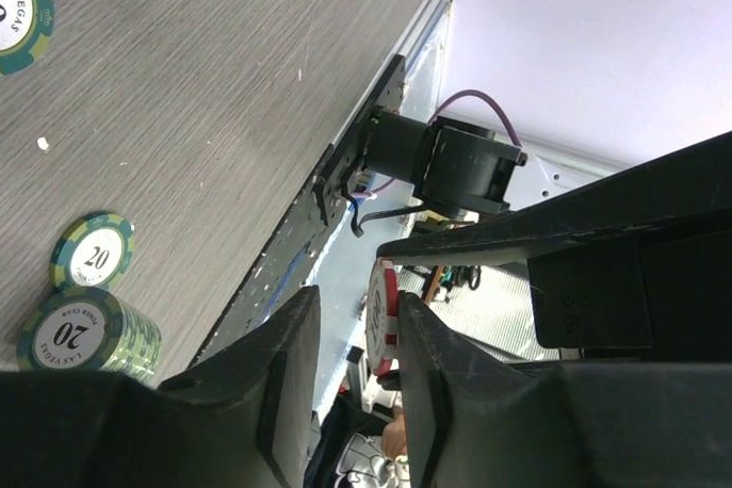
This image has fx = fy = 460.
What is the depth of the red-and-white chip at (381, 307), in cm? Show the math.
Actual size ≈ 3.7 cm
Edge pixels: (379, 375), (384, 259)
Size in pixels = √((384 - 379)² + (375 - 259)²) = 116 px
Depth = focal length × actual size / size in pixels = 460 × 3.7 / 116 = 14.7 cm
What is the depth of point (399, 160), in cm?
45.2
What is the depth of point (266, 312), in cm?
40.1
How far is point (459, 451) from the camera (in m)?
0.057
